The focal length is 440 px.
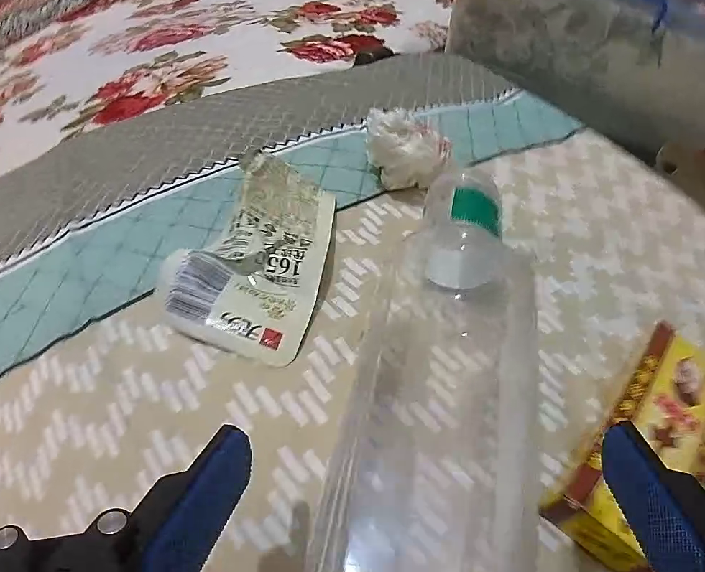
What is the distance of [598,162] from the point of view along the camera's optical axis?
35.1 cm

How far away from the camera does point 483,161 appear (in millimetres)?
322

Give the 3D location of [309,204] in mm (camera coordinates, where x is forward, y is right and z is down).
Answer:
(252, -26, -47)

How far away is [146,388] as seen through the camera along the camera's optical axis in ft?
0.57

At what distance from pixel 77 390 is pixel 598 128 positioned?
618 millimetres

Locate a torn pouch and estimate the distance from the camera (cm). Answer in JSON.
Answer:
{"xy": [258, 274], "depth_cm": 21.3}

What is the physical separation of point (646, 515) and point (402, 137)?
0.23 meters

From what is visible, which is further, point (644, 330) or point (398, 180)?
point (398, 180)

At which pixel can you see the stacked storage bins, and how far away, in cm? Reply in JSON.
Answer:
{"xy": [592, 37], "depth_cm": 42.4}

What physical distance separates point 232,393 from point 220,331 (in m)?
0.03

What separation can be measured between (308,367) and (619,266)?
8.27 inches

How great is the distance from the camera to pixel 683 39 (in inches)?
13.69

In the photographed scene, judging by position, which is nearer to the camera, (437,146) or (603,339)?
(603,339)

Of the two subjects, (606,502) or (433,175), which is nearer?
(606,502)

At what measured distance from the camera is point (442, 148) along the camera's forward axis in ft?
0.85

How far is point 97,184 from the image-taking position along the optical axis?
0.28 metres

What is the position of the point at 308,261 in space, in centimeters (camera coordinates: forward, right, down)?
(21.8, -2.2, -1.2)

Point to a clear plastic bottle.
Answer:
[434,418]

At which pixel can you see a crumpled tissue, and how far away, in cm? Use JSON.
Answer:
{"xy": [405, 156], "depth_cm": 25.1}

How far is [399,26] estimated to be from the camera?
0.75m

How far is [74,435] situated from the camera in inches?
6.07
